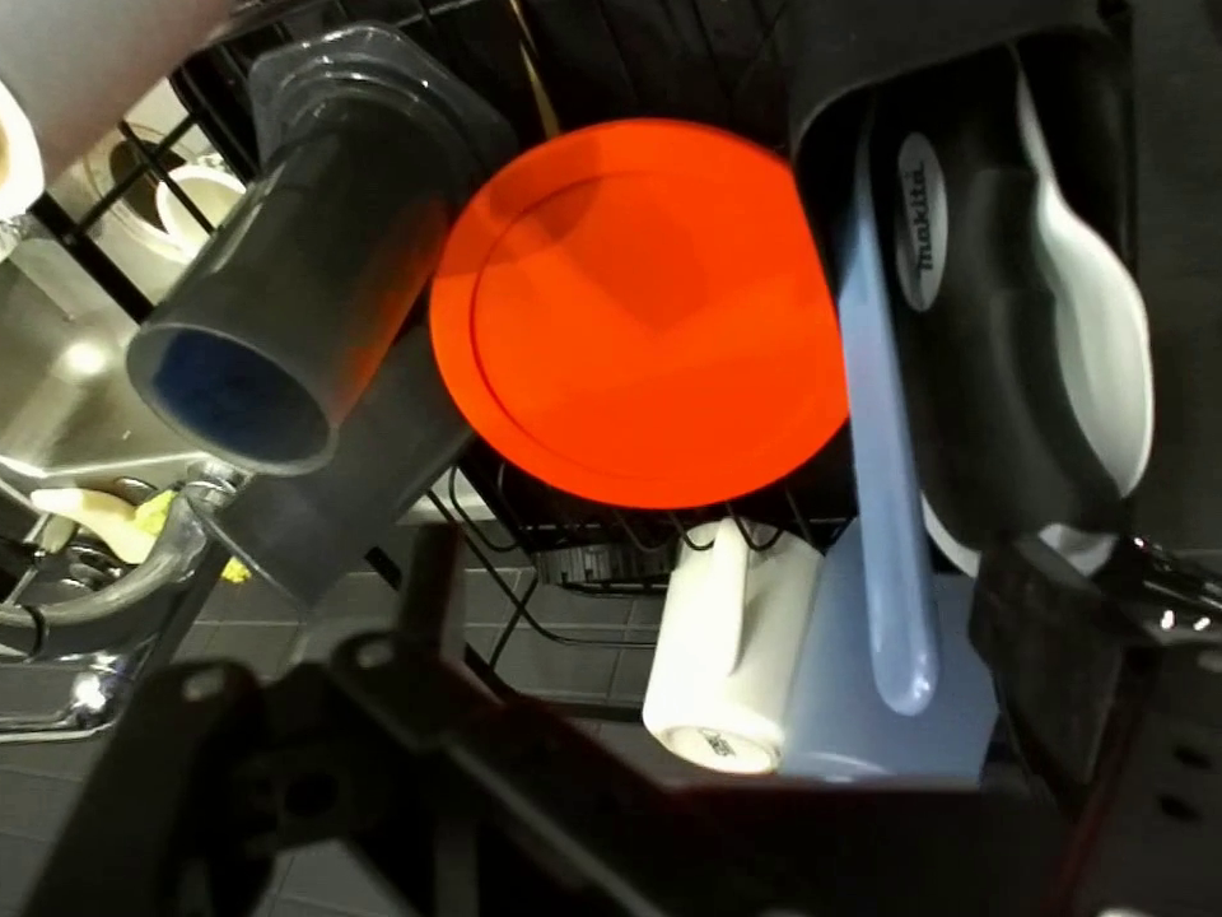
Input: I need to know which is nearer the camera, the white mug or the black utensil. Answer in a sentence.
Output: Between the white mug and the black utensil, the one closer to the camera is the black utensil.
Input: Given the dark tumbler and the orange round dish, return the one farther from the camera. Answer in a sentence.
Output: In terms of distance to the camera, between the dark tumbler and the orange round dish the larger belongs to the orange round dish.
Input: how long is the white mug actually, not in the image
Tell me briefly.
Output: At its longest, the white mug measures roughly 122mm.
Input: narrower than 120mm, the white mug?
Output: yep
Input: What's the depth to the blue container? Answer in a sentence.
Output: From the viewpoint of this photo, the blue container is 386mm away.
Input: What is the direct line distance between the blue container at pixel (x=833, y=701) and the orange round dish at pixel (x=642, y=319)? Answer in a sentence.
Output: In the real scene, the blue container and the orange round dish are separated by 178mm, point to point.
